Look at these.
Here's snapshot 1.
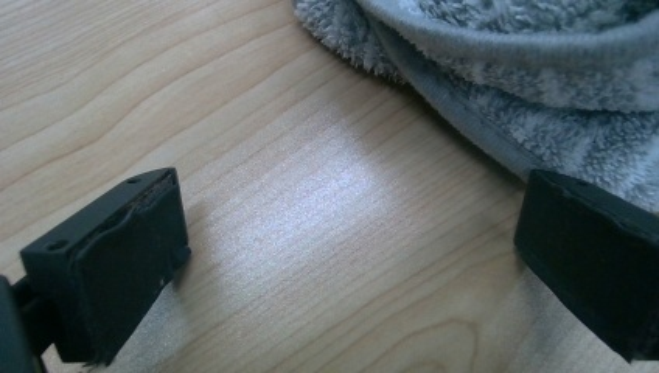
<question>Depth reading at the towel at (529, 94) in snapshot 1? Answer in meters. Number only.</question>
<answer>0.076</answer>
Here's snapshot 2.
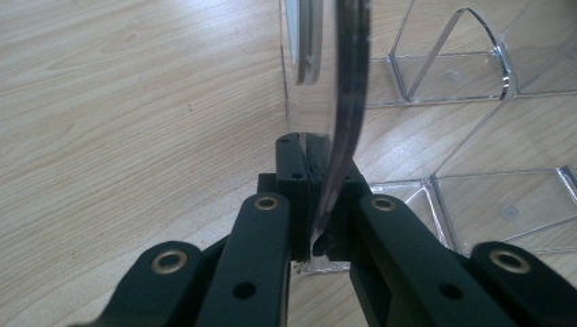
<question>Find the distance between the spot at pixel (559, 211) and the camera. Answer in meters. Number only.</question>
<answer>0.165</answer>
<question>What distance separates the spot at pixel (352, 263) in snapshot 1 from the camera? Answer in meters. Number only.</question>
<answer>0.096</answer>
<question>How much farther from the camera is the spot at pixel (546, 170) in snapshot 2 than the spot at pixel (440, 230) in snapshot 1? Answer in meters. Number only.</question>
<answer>0.077</answer>
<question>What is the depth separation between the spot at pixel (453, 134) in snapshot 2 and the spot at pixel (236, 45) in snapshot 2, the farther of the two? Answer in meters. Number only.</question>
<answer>0.037</answer>
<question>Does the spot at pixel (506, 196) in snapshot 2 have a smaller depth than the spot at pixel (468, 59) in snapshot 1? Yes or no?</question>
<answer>No</answer>
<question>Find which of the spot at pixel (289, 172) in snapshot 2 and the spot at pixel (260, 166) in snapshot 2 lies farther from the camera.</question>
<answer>spot at pixel (260, 166) in snapshot 2</answer>
